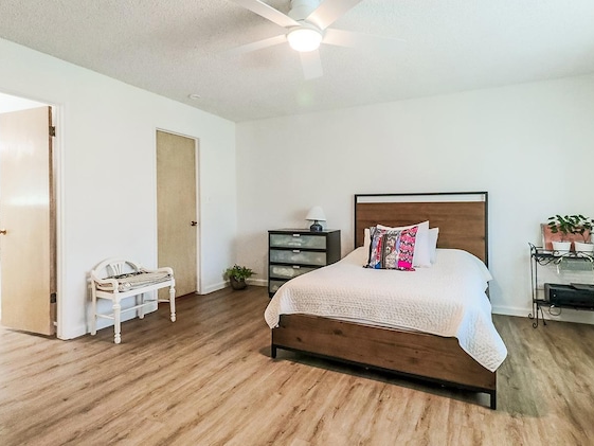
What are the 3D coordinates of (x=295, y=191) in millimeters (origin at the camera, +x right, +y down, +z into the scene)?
(-12, -456, 4899)

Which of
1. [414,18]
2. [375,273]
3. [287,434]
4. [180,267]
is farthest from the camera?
[180,267]

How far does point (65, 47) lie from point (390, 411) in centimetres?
359

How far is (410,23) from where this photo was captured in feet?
7.94

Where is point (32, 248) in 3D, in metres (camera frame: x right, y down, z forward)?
(-2.48, 0.24, 3.24)

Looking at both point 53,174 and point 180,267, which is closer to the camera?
point 53,174

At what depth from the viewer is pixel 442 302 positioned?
211 centimetres

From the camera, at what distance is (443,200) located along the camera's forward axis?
12.9ft

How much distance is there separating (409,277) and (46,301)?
10.6ft

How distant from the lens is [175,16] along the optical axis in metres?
2.35

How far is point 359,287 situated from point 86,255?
261 centimetres

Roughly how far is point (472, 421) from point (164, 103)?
4210mm

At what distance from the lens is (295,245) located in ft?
14.7

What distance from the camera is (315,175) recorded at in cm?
476

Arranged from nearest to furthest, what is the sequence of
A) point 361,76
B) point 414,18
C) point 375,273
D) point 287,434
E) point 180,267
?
point 287,434, point 414,18, point 375,273, point 361,76, point 180,267

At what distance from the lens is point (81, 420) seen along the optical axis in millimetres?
1929

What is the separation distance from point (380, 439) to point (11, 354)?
9.67 ft

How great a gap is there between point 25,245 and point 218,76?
246cm

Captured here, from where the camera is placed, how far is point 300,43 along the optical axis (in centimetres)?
224

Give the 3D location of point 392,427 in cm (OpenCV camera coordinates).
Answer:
(51, 109, 181)

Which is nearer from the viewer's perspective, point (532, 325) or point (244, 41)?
point (244, 41)

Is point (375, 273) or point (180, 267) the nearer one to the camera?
point (375, 273)

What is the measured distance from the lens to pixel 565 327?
3.27 metres
